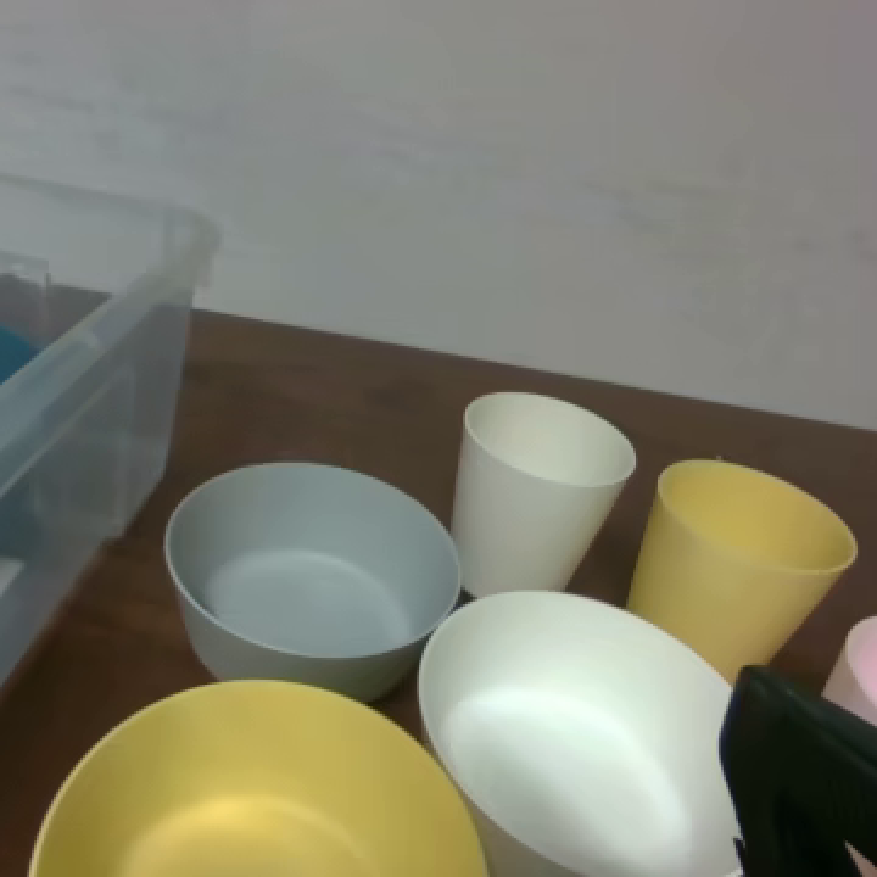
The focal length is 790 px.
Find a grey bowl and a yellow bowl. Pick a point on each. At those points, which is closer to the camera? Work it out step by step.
Grey bowl: at (310, 556), depth ≈ 38.0 cm
Yellow bowl: at (257, 780), depth ≈ 26.2 cm
Compare the depths: 26.2 < 38.0
Answer: yellow bowl
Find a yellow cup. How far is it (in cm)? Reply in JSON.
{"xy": [734, 510], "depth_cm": 35.4}
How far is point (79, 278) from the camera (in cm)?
40.0
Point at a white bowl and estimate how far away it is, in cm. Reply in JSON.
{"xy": [571, 702], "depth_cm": 31.9}
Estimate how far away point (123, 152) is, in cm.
56.8
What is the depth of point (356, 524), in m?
0.373
